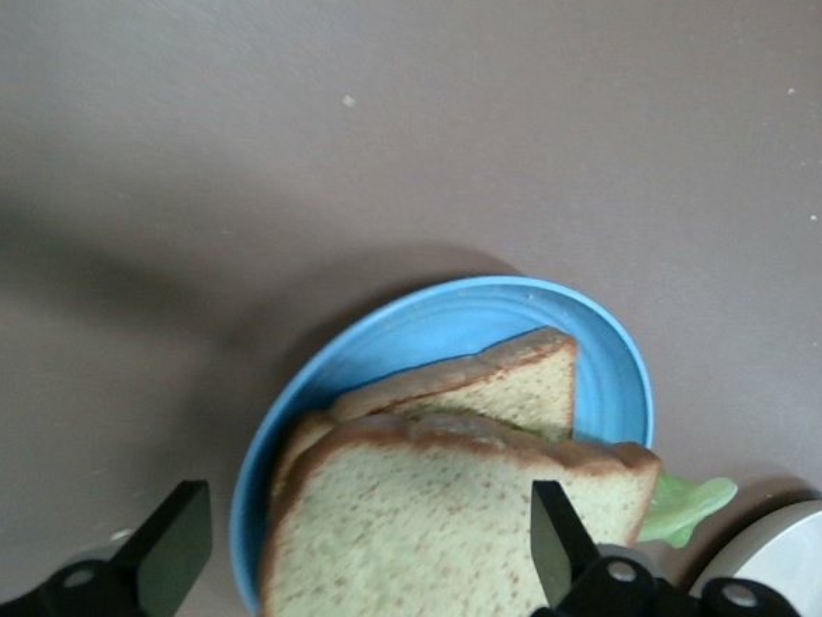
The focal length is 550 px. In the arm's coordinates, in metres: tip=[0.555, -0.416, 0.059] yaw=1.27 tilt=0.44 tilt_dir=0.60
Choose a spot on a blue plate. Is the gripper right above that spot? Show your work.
Blue plate: pixel (455, 318)
Spot straight below the gripper: (341, 425)
Gap right in the image ≈ 0.055 m
Gap up in the image ≈ 0.024 m
Image right, in the arm's axes = (cos(yaw), sin(yaw)) = (cos(1.27), sin(1.27)) = (0.296, 0.955)
Image up, in the arm's axes = (-sin(yaw), cos(yaw)) = (-0.955, 0.296)
Move = gap right × image right + gap up × image up = 0.055 × (0.296, 0.955) + 0.024 × (-0.955, 0.296) = (-0.007, 0.060) m
New position = tip + move = (0.555, -0.416) + (-0.007, 0.060) = (0.548, -0.356) m
Length of the move = √((-0.007)² + 0.060²) = 0.060 m
Lined up (within 0.02 m)? 0.060 ≥ 0.02, so no
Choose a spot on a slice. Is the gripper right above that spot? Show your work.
Slice: pixel (399, 519)
Spot straight below the gripper: (341, 425)
Gap right in the image ≈ 0.016 m
Gap up in the image ≈ -0.038 m
Image right, in the arm's axes = (cos(yaw), sin(yaw)) = (cos(1.27), sin(1.27)) = (0.296, 0.955)
Image up, in the arm's axes = (-sin(yaw), cos(yaw)) = (-0.955, 0.296)
Move = gap right × image right + gap up × image up = 0.016 × (0.296, 0.955) + (-0.038) × (-0.955, 0.296) = (0.041, 0.004) m
New position = tip + move = (0.555, -0.416) + (0.041, 0.004) = (0.596, -0.412) m
Length of the move = √(0.041² + 0.004²) = 0.041 m
Lined up (within 0.02 m)? 0.041 ≥ 0.02, so no
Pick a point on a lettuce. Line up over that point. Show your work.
Lettuce: pixel (680, 503)
Spot straight below the gripper: (341, 425)
Gap right in the image ≈ 0.202 m
Gap up in the image ≈ -0.121 m
Image right, in the arm's axes = (cos(yaw), sin(yaw)) = (cos(1.27), sin(1.27)) = (0.296, 0.955)
Image up, in the arm's axes = (-sin(yaw), cos(yaw)) = (-0.955, 0.296)
Move = gap right × image right + gap up × image up = 0.202 × (0.296, 0.955) + (-0.121) × (-0.955, 0.296) = (0.175, 0.157) m
New position = tip + move = (0.555, -0.416) + (0.175, 0.157) = (0.730, -0.259) m
Length of the move = √(0.175² + 0.157²) = 0.235 m
Lined up already (within 0.02 m)? 0.235 ≥ 0.02, so no
